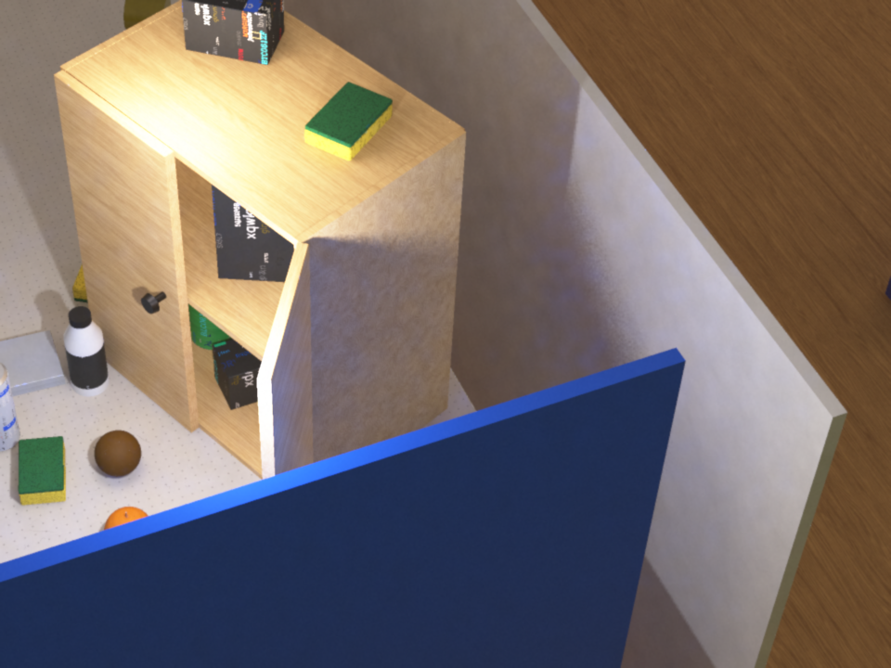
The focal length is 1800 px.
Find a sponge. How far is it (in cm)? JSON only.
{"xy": [42, 470], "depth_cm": 235.9}
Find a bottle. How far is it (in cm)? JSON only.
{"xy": [85, 353], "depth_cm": 242.3}
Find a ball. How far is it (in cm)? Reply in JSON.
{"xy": [117, 453], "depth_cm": 235.2}
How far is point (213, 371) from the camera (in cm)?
251.4
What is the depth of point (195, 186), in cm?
240.5
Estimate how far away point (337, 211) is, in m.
2.026
